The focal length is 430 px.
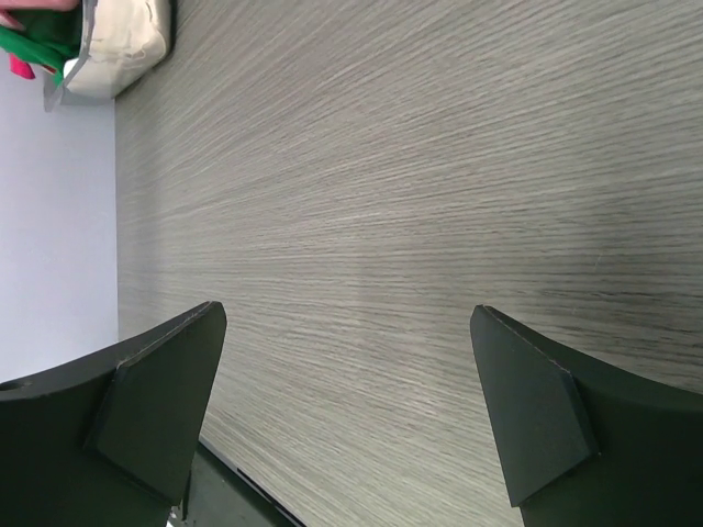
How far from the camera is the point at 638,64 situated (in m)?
0.131

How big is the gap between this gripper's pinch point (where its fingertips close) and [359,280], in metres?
0.084

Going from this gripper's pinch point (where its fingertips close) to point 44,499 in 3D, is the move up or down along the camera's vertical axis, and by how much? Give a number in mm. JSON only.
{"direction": "down", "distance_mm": 20}

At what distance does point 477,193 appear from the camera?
0.576 ft

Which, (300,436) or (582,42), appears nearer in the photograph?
(582,42)

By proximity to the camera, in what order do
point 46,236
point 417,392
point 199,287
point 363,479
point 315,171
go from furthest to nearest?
point 46,236, point 199,287, point 315,171, point 363,479, point 417,392

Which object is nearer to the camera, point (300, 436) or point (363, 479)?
point (363, 479)

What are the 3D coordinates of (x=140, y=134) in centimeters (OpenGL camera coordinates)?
(-29.5, 17.8, -59.0)

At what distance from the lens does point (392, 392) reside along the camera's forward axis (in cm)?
21.5

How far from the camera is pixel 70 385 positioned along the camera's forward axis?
0.074 m

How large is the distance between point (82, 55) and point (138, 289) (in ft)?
0.994

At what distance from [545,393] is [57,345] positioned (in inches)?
32.37

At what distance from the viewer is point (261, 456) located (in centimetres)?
32.6

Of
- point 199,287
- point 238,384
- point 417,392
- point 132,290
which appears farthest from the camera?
point 132,290

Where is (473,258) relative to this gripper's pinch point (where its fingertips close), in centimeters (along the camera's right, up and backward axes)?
(5.3, 2.0, -2.8)

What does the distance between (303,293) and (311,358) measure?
1.62 inches

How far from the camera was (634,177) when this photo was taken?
0.132 meters

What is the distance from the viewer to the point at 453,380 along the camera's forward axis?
0.186 m

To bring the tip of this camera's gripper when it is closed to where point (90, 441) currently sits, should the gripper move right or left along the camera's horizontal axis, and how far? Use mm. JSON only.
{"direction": "left", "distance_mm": 44}

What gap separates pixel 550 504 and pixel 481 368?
0.051 m

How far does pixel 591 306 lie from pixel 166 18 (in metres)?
0.497

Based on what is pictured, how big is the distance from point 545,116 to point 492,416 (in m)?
0.105

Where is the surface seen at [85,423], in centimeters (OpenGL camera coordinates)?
(-4.6, -2.8, -7.4)

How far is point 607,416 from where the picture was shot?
0.070m

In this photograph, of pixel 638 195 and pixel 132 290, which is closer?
pixel 638 195

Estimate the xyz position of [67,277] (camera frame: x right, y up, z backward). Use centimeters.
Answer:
(-47.8, -2.4, -71.3)

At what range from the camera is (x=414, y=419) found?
0.669 feet
